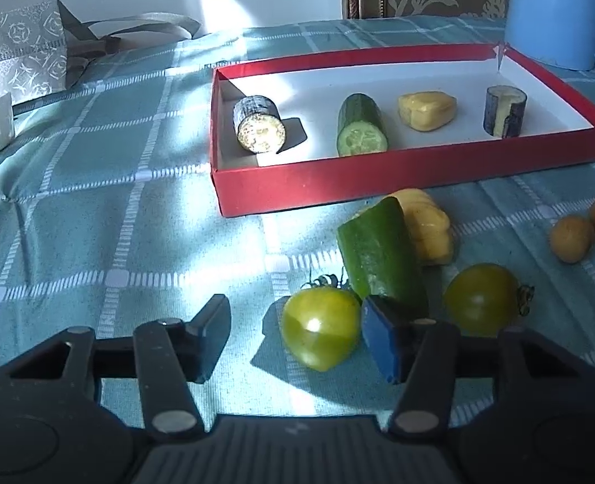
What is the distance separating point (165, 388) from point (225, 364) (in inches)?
4.31

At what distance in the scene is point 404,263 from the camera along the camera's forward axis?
17.5 centimetres

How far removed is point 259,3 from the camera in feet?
2.233

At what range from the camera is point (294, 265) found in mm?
222

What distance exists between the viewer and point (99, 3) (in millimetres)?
614

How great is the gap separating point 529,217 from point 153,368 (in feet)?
0.788

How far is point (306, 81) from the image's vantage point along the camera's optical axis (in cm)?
37.8

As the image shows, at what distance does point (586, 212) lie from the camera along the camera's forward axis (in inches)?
9.28

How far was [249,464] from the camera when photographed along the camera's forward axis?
5.4cm

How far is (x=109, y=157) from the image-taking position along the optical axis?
1.027 ft

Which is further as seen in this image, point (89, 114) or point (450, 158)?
point (89, 114)

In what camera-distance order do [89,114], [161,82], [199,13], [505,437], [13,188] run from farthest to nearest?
[199,13] > [161,82] > [89,114] > [13,188] > [505,437]

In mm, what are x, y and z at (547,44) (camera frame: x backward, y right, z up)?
(-435, 339, 255)

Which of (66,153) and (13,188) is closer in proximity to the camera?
(13,188)

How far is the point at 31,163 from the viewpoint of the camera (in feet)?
1.046

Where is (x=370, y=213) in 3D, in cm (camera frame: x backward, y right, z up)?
(-18.4, 3.3, 1.3)

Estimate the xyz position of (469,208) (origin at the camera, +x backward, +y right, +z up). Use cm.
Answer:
(-24.5, 10.9, 1.9)

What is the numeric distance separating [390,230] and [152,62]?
0.443 meters

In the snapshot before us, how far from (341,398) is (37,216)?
24.3 centimetres

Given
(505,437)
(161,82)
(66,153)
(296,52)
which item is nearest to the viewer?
(505,437)

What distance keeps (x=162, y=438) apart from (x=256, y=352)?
0.124 m

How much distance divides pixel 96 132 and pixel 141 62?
0.645 feet

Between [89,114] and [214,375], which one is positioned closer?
[214,375]
